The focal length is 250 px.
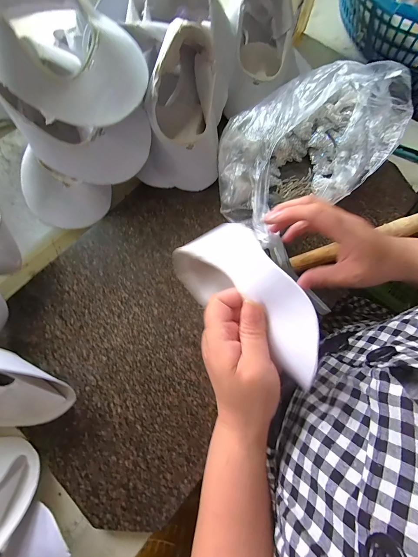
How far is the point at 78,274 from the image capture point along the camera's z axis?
0.362m

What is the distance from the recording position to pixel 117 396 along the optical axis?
1.040ft

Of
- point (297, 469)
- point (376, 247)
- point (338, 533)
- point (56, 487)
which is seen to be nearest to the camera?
point (338, 533)

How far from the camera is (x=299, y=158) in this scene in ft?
1.332

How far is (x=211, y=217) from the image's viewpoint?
1.270 feet

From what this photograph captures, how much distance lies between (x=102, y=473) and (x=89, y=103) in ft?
1.427

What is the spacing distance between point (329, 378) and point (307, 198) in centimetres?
18.4

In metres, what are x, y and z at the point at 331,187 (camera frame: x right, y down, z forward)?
(0.186, -0.138, 0.382)

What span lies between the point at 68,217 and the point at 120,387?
0.253 metres

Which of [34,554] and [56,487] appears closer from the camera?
[34,554]

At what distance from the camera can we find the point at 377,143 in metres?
0.362

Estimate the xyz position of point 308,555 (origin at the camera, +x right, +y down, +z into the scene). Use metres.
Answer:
(0.061, 0.170, 0.155)

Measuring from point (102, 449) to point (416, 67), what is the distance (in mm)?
795

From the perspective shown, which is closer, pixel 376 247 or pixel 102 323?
pixel 376 247

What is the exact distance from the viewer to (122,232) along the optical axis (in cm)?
37.8

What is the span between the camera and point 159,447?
0.301 meters

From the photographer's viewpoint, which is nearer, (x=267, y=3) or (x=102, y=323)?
(x=102, y=323)

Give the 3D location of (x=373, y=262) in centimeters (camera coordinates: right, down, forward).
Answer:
(16.4, -1.6, 25.1)

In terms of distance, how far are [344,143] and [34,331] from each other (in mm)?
522

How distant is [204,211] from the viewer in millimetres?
391

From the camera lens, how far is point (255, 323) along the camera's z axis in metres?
0.207

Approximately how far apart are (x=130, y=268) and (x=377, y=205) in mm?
392

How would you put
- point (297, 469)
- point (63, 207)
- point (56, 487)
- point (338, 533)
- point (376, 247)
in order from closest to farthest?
1. point (338, 533)
2. point (297, 469)
3. point (376, 247)
4. point (56, 487)
5. point (63, 207)
